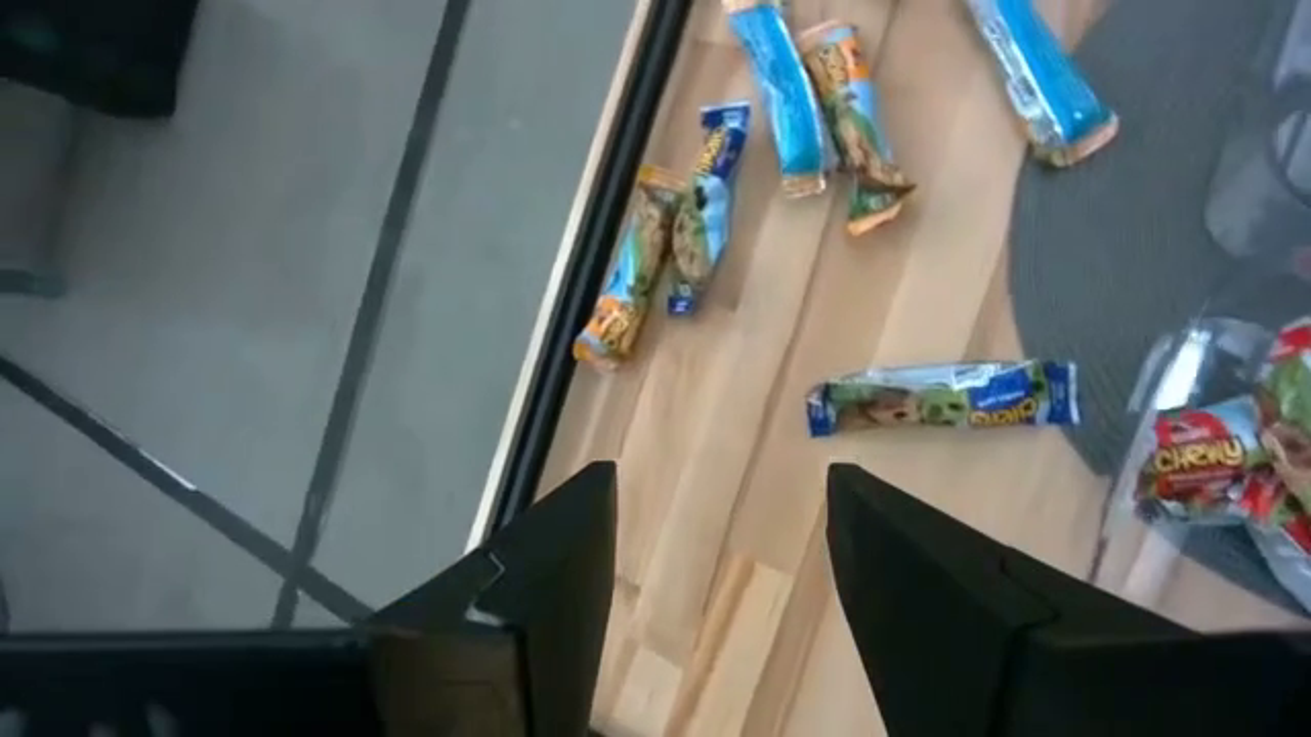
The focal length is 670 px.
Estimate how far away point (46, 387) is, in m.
2.34
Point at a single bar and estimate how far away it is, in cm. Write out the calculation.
Position in the image: (943, 400)
Edge pixels: (809, 403), (1077, 390)
Size in the image = sqrt((1077 - 809)^2 + (403 - 390)^2) = 268 px
Actual size ≈ 13.2 cm
Depth = focal length * actual size / size in the image = 670 * 13.2 / 268 = 33.0 cm
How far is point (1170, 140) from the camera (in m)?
0.32
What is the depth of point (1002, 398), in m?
0.33
